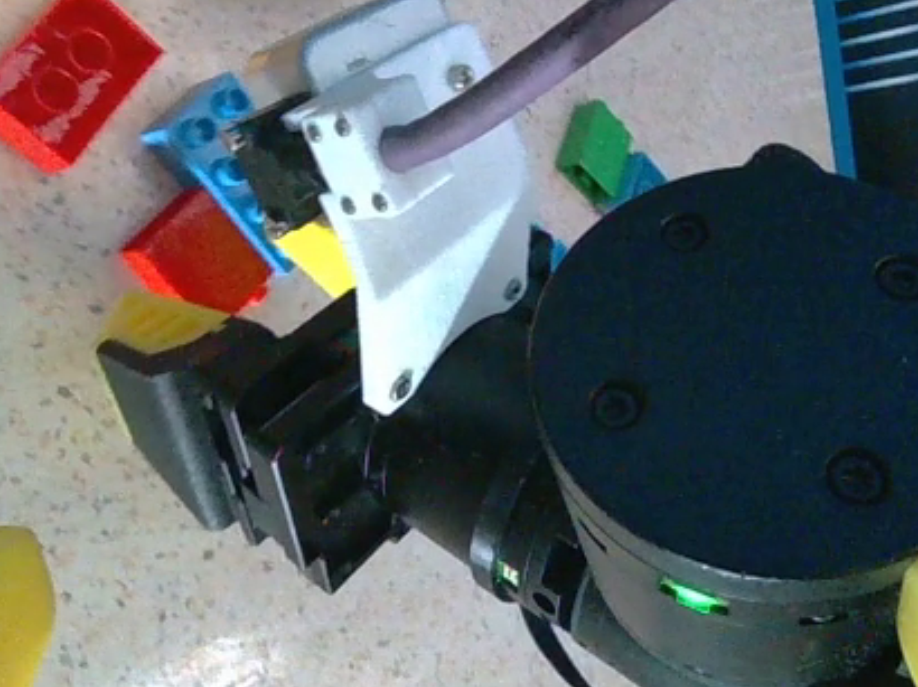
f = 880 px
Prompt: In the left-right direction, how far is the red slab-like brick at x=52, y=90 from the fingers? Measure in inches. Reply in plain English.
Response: Compared with the fingertips, the red slab-like brick at x=52, y=90 sits off to the side by 4.7 inches left.

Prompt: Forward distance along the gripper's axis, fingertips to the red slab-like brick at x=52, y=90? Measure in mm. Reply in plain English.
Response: The approach depth from the fingertips to the red slab-like brick at x=52, y=90 is about 168 millimeters.

